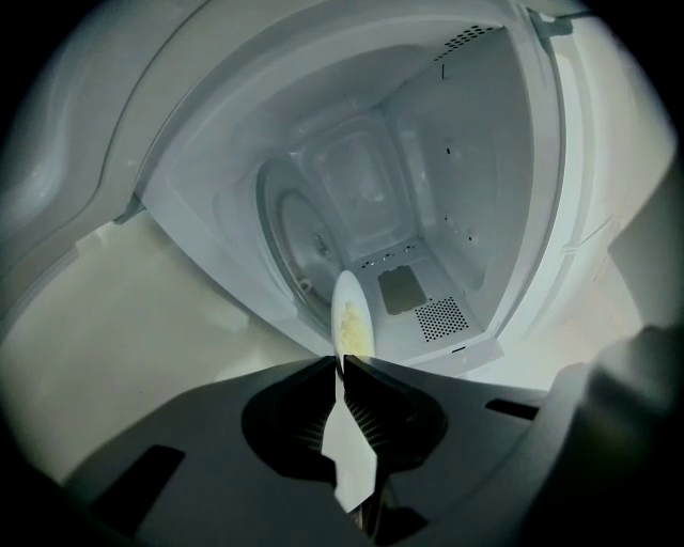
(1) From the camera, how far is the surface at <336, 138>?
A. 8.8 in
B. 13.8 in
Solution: A.
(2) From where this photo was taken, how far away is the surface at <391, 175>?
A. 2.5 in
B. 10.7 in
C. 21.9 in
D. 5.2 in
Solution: B.
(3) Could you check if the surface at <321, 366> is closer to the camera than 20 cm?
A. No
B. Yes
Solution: B.
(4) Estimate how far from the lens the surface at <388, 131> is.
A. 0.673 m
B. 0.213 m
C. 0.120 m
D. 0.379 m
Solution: B.
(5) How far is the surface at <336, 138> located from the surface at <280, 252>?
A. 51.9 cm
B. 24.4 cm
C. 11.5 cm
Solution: B.
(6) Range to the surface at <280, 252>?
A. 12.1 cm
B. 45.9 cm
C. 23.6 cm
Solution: A.
